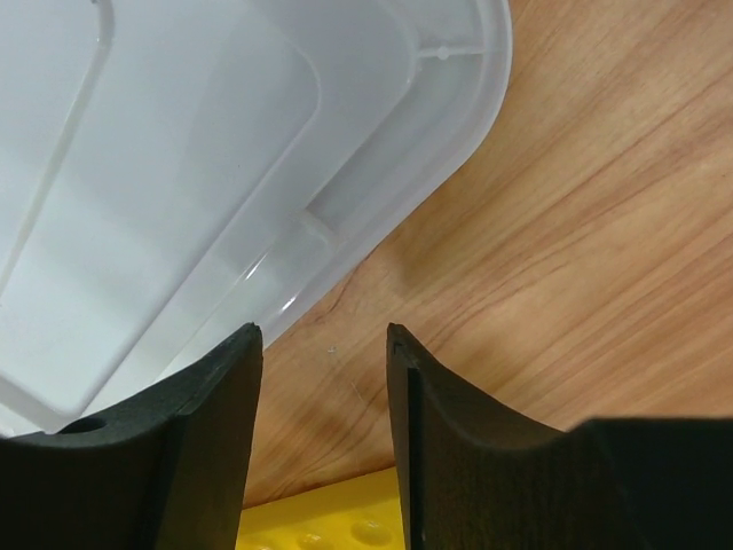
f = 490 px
Query: The yellow rack at <321, 516> and the white lid at <115, 172>: which of them is farther from the lens?
Result: The yellow rack.
Query: whether the spot at pixel <483, 344> is farther from the viewer than the spot at pixel <553, 240>
Result: yes
Query: Estimate the distance from the camera to the spot at pixel <57, 366>. Use cm.
Result: I'd say 20.6 centimeters.
Query: From this vantage point, how far off is the spot at pixel <566, 147>? Use cm.
Result: That's 12.7 centimeters.
Query: Report the depth value at the spot at pixel <55, 164>. Use cm.
Result: Looks like 15.2 centimeters.
